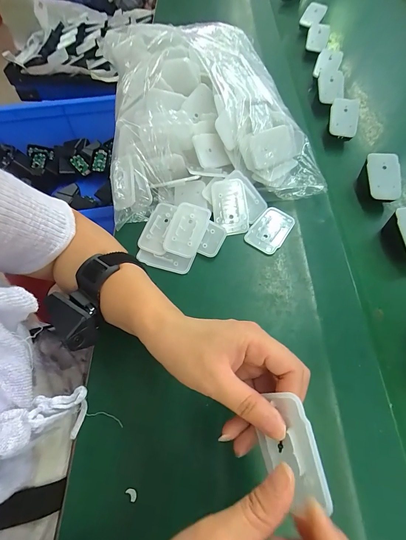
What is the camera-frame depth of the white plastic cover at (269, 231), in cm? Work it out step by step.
Edges: (281, 211), (257, 249)
Actual size across the view: about 5.9 cm
Apparent size = sqrt((281 - 257)^2 + (249 - 211)^2) = 45 px
Focal length: about 280 px
Distance from the camera = focal length * actual size / apparent size = 280 * 5.9 / 45 = 36.7 cm
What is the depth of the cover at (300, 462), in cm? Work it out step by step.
Edges: (268, 393), (300, 510)
Actual size across the view: about 7.8 cm
Apparent size = sqrt((300 - 268)^2 + (510 - 393)^2) = 121 px
Distance from the camera = focal length * actual size / apparent size = 280 * 7.8 / 121 = 18.0 cm
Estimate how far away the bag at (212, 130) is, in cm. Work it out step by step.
Edges: (111, 184), (326, 186)
Actual size across the view: about 31.6 cm
Apparent size = sqrt((326 - 111)^2 + (186 - 184)^2) = 215 px
Distance from the camera = focal length * actual size / apparent size = 280 * 31.6 / 215 = 41.2 cm
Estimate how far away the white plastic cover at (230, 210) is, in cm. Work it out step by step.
Edges: (226, 178), (233, 235)
Actual size across the view: about 7.3 cm
Apparent size = sqrt((233 - 226)^2 + (235 - 178)^2) = 57 px
Distance from the camera = focal length * actual size / apparent size = 280 * 7.3 / 57 = 35.9 cm
